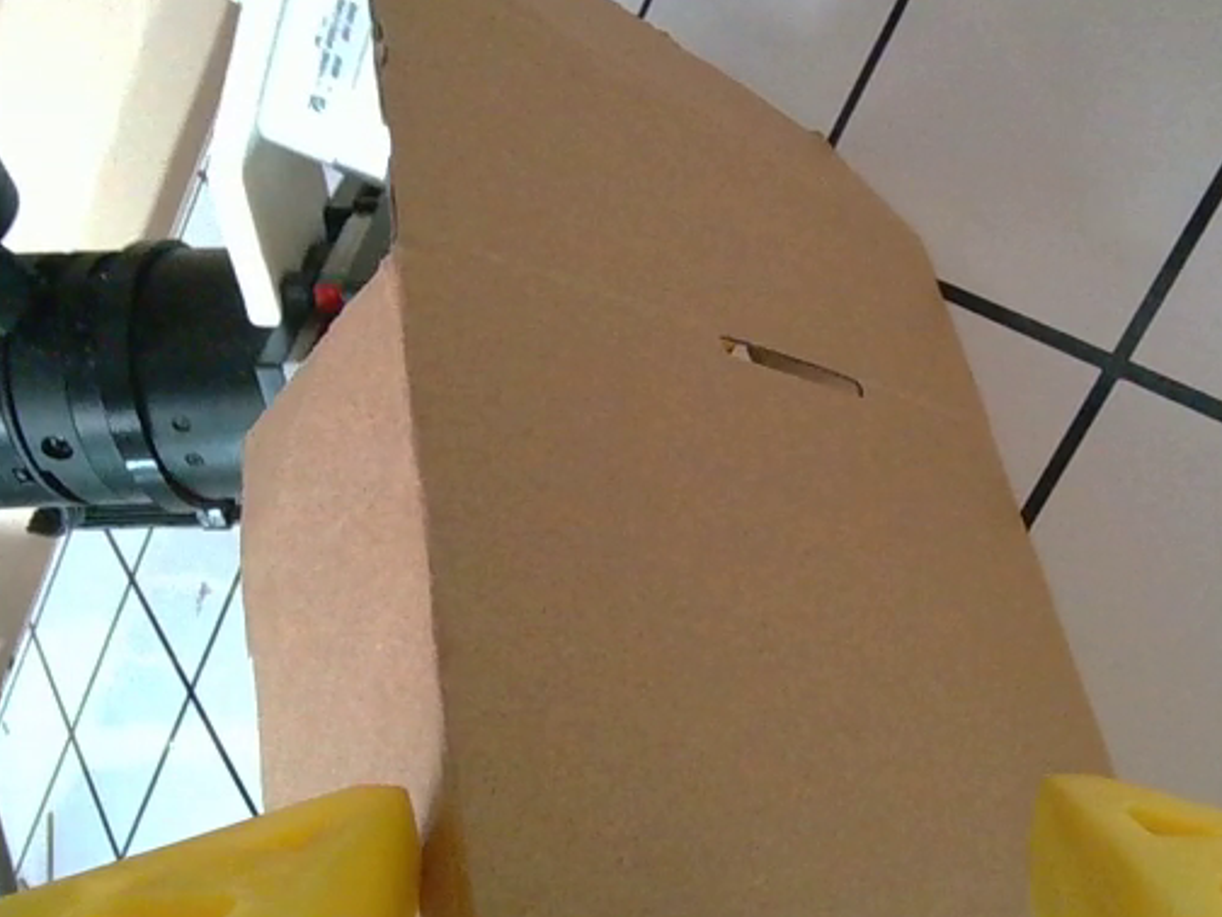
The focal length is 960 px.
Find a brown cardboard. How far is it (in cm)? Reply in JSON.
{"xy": [714, 602], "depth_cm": 12.6}
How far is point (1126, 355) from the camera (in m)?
0.204
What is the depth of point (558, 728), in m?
0.100
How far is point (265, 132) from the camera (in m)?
0.165
